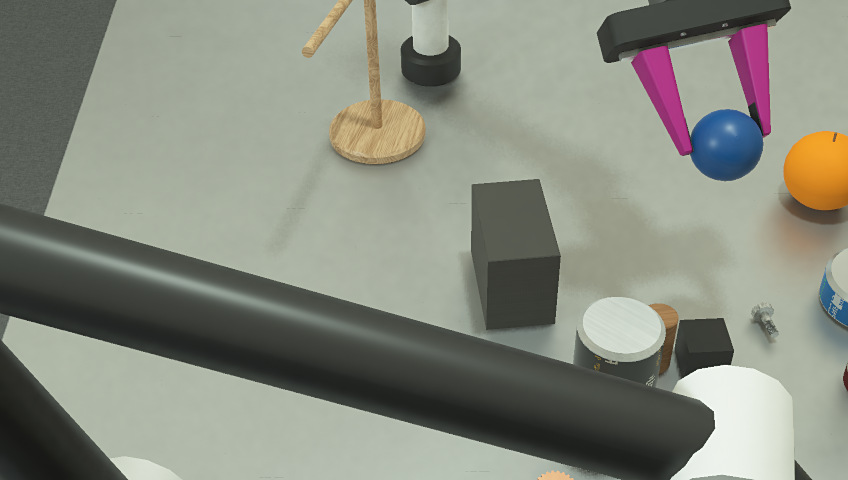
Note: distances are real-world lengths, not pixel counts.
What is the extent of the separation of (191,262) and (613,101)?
0.81 metres

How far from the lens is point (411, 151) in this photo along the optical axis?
1.20 metres

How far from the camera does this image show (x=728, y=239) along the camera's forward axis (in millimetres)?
1100

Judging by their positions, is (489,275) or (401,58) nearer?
(489,275)

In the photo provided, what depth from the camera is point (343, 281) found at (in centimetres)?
106.8

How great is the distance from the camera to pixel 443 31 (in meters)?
1.27

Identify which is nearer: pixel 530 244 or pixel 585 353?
pixel 585 353

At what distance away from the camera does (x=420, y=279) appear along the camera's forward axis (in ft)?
3.50

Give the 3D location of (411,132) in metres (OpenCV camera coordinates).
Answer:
(-0.013, -0.114, 1.213)

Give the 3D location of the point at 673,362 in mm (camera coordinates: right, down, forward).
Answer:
(216, 106, 986)

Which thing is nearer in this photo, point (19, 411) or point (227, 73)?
point (19, 411)

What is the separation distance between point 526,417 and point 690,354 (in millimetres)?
425

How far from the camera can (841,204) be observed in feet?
3.60

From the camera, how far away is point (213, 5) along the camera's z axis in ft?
4.72

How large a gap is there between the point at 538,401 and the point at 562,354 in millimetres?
444

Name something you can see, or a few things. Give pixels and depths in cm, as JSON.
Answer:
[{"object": "ball", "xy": [726, 145], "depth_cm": 87.2}, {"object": "bolt", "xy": [765, 316], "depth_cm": 100.5}]

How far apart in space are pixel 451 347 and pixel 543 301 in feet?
1.48

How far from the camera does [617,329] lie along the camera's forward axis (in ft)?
2.79
